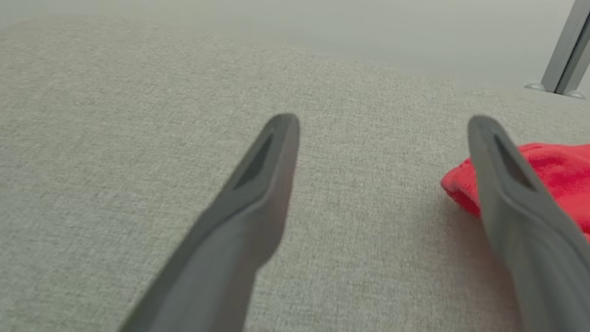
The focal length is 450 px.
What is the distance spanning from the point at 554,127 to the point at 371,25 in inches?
16.54

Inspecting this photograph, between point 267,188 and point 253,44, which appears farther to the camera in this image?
point 253,44

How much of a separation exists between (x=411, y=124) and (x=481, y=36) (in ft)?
1.400

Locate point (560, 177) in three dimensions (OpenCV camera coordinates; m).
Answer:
(0.137, 0.008, 0.214)

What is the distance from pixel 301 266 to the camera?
22.2cm

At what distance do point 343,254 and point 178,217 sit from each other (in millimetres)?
84

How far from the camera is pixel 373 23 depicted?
688mm

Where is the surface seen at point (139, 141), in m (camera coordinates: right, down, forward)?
(-0.091, -0.016, 0.291)

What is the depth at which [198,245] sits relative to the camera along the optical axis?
0.248 ft

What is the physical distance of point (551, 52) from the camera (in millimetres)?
636

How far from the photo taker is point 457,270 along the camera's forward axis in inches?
8.67

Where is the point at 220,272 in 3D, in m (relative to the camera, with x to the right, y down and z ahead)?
(-0.010, 0.015, 0.072)

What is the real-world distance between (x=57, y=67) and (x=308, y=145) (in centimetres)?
20.4

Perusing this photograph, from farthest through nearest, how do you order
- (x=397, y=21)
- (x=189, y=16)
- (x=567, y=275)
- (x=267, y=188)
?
(x=189, y=16) > (x=397, y=21) > (x=267, y=188) > (x=567, y=275)

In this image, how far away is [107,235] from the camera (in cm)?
23.5

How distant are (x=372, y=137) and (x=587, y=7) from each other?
525 millimetres

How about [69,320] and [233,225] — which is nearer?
[233,225]

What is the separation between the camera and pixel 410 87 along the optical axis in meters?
0.372

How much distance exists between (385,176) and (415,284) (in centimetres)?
7.6

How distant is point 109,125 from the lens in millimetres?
303

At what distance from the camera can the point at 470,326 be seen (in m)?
0.199

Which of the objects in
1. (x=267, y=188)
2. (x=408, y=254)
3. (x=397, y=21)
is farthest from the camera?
(x=397, y=21)

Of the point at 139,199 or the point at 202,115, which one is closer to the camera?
the point at 139,199
